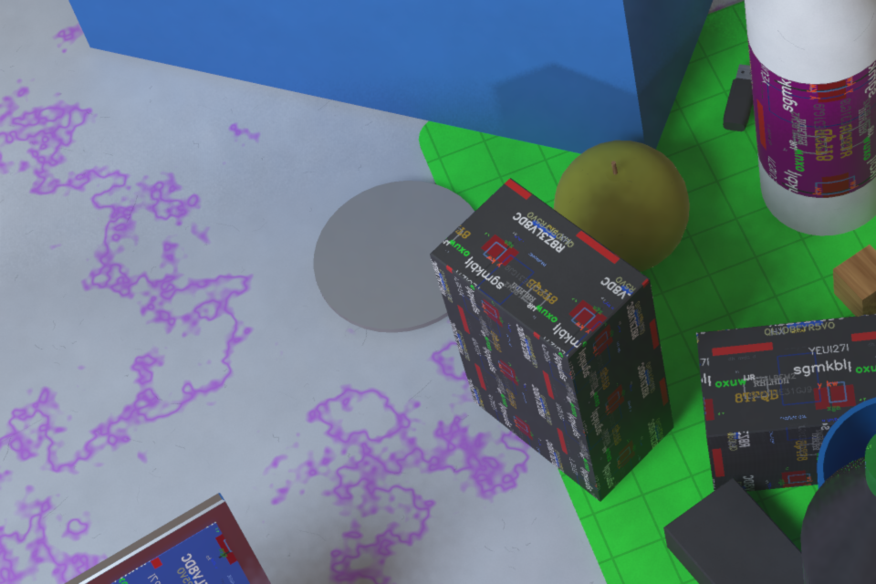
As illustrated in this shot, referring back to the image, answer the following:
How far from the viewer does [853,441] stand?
4.242 feet

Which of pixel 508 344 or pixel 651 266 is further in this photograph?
pixel 651 266

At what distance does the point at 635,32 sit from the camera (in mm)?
1385

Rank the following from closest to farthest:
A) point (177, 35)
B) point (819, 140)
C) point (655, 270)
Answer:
point (819, 140), point (655, 270), point (177, 35)

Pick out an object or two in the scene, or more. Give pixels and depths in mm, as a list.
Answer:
- coaster (388, 255): 1475 mm
- plug (739, 100): 1486 mm

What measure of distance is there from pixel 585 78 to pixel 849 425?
274 millimetres

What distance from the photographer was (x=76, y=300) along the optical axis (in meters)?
1.502

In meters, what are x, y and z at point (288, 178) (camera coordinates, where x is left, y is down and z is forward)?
(0.092, -0.070, 1.524)

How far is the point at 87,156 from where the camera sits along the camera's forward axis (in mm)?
1558

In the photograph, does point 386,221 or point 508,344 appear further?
point 386,221

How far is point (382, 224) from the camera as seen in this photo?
148.7 centimetres

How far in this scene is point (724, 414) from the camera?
1310 mm

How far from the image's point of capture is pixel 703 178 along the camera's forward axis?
147.2 centimetres

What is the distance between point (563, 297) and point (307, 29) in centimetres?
31.5

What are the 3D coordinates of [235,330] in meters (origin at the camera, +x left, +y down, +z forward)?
(0.120, 0.023, 1.472)

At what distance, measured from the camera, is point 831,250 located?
1432mm

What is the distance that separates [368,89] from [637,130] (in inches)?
6.97

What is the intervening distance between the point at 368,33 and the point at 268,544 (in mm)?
309
